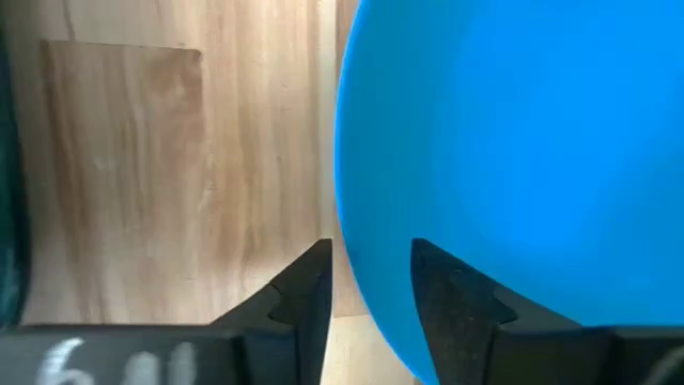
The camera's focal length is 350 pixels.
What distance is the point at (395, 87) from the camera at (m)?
0.107 metres
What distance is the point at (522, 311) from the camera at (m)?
0.062 metres
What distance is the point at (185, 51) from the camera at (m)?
0.108 metres
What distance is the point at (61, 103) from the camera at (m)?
0.101 metres
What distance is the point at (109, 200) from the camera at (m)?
0.109 metres
